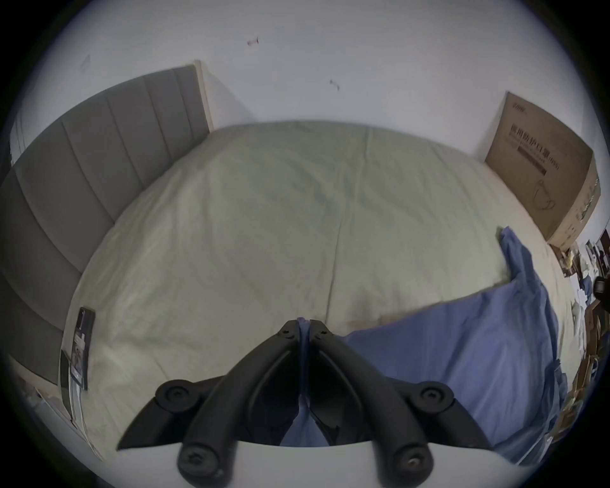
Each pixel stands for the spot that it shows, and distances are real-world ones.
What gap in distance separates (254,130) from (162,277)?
63.4 centimetres

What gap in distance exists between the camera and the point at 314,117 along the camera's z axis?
26.52 inches

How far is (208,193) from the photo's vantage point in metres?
0.322

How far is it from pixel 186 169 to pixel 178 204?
18.7 centimetres

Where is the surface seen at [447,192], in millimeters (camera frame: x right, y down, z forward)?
(338, -124, 333)

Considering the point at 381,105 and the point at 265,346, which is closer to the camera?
the point at 265,346

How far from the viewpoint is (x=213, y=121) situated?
69.0cm

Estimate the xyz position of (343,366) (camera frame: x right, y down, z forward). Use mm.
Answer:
(16, 50, 62)

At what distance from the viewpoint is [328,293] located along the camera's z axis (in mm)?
197

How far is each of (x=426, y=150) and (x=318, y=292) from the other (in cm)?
66.2

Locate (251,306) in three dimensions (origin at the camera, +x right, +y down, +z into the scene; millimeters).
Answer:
(-59, 68, 187)

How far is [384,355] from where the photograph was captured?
0.146 metres

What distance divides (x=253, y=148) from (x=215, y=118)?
507 mm

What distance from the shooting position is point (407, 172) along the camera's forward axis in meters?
0.374

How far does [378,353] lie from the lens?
0.148 meters

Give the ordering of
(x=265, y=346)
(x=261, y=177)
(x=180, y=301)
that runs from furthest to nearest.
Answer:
(x=261, y=177) → (x=180, y=301) → (x=265, y=346)

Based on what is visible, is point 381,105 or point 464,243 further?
point 381,105

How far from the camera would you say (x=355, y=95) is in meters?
0.571

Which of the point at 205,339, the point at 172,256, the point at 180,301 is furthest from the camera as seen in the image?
the point at 172,256

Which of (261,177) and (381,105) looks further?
(381,105)

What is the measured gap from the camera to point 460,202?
1.028ft

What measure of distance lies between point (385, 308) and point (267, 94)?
878mm

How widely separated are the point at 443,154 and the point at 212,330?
85.7cm
